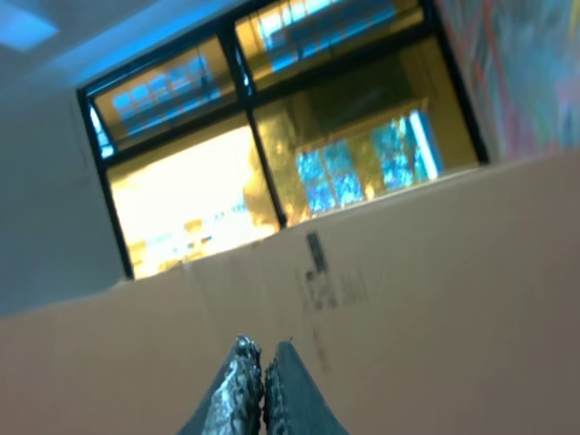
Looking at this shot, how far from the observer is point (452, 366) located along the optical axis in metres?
0.595

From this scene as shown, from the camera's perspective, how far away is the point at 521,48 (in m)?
1.264

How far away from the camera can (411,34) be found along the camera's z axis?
2.734 metres

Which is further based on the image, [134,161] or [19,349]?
[134,161]

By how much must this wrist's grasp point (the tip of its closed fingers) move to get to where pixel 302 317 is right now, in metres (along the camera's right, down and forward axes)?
(0.026, 0.134, 0.569)

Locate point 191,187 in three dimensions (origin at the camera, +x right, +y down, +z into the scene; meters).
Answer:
(-0.802, -0.241, 3.152)

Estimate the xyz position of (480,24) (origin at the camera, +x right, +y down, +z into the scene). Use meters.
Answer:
(0.793, -0.806, 1.661)

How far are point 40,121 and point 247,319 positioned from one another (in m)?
3.434

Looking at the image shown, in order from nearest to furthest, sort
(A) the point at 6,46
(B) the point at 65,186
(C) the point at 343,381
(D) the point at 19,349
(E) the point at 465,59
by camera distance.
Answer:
(C) the point at 343,381 → (D) the point at 19,349 → (E) the point at 465,59 → (A) the point at 6,46 → (B) the point at 65,186

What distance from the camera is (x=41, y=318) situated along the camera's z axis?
835mm

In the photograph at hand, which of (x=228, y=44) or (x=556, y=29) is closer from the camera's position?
(x=556, y=29)

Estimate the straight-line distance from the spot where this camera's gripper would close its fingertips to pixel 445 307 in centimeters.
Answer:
56.8

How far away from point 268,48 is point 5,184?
8.508 feet

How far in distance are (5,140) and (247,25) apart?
2.357 m

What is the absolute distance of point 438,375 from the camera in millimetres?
600

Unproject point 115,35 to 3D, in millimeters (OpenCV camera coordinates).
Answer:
(-1248, -1300, 2718)

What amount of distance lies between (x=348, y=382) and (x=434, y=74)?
257.3cm

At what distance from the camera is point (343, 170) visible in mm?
2870

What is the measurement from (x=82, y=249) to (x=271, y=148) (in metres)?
1.779

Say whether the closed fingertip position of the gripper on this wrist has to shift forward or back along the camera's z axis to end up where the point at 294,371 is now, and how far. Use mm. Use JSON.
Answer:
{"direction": "back", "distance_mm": 18}

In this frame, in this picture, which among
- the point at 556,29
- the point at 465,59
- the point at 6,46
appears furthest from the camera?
the point at 6,46

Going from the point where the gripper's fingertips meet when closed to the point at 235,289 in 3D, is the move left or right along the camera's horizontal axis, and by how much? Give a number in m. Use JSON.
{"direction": "left", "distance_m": 0.094}

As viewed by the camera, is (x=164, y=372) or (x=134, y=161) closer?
(x=164, y=372)

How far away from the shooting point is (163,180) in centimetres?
320.6

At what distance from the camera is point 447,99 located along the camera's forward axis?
2.694 metres

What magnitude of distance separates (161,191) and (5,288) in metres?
1.711

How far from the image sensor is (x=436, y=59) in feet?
8.858
